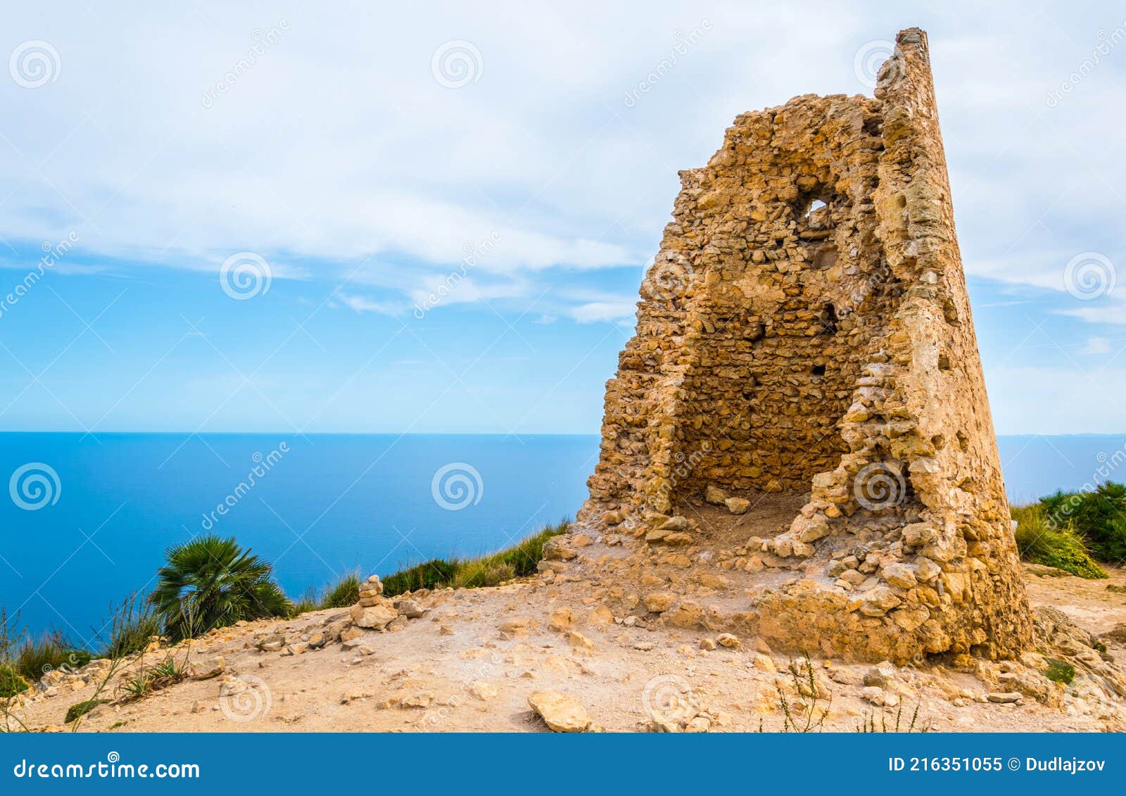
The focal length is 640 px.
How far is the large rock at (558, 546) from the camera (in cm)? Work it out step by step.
Opposite edges: (542, 553), (577, 553)
True span ~ 40.3 cm
Span in pixels = 577 - 542 = 35 px
Depth = focal length * true span / span in pixels = 640 * 40.3 / 35 = 736.9 cm
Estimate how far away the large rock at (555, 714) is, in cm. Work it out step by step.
Opposite edges: (527, 697), (590, 727)
True span ~ 39.0 cm
Span in pixels = sqrt((590 - 527)**2 + (727 - 697)**2) = 70 px
Depth = focal length * true span / span in pixels = 640 * 39.0 / 70 = 356.6 cm
